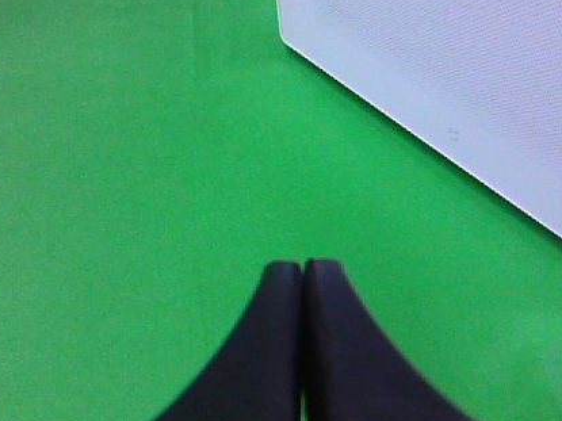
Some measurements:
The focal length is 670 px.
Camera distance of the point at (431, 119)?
18.0 inches

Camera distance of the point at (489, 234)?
17.3 inches

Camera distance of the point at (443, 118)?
17.5 inches

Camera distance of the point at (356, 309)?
3.9 inches

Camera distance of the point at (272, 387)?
3.2 inches

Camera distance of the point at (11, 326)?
17.1 inches

